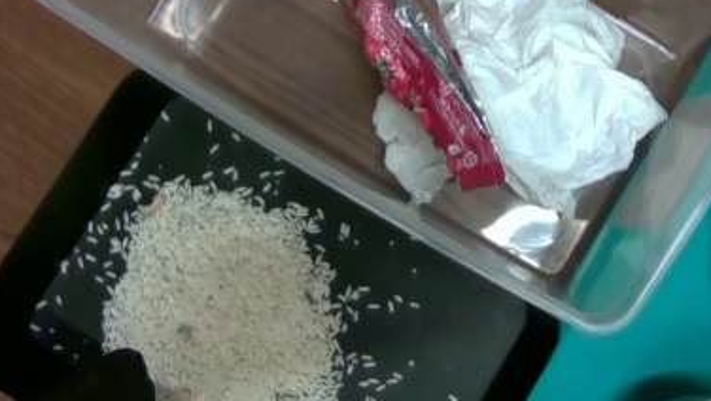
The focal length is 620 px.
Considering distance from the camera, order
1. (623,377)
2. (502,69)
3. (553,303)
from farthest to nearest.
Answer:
(623,377) → (502,69) → (553,303)

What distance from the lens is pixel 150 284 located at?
0.377m

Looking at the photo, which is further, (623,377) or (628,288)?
(623,377)

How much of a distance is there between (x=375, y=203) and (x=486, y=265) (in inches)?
2.34

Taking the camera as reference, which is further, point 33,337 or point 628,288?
point 33,337

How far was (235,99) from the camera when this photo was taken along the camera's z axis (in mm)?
378

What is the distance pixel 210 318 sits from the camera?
1.224 ft

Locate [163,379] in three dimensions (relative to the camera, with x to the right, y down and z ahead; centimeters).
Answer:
(-10.7, 10.1, 37.5)

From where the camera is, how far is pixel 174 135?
14.89 inches

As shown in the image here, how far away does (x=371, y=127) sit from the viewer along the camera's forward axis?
1.215 ft

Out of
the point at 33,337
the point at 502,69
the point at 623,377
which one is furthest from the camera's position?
the point at 33,337

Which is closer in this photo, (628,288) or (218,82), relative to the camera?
(628,288)

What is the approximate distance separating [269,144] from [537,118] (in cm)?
14.4

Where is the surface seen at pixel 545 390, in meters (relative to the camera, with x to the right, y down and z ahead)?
(0.113, 0.113, 0.357)

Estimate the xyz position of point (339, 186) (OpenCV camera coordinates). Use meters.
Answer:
(-0.006, -0.007, 0.278)

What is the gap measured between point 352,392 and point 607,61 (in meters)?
0.240

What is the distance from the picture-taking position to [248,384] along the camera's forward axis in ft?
1.218

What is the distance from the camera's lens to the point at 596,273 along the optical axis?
32.4cm

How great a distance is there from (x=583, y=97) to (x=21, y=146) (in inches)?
12.80

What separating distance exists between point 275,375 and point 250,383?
0.014m

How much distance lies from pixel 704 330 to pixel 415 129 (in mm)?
213

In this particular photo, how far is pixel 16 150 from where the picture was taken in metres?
0.388

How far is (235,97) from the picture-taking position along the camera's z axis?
1.241 ft
